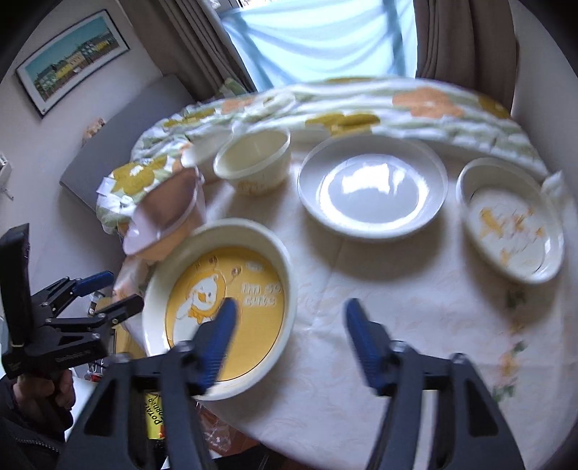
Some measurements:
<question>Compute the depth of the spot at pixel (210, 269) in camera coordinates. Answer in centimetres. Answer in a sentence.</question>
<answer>The spot at pixel (210, 269) has a depth from the camera of 25.5 cm.</answer>
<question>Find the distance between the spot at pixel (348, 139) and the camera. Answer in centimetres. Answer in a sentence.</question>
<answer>Measured from the camera, the spot at pixel (348, 139) is 27.8 cm away.</answer>
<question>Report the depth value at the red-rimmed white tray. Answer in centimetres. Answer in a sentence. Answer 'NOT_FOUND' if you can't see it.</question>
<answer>NOT_FOUND</answer>
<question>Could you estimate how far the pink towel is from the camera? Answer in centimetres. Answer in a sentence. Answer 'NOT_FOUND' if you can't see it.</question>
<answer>NOT_FOUND</answer>
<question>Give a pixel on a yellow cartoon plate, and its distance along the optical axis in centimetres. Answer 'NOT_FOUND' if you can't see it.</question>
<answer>(260, 329), 19.9 cm</answer>
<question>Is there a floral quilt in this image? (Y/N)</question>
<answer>Y</answer>
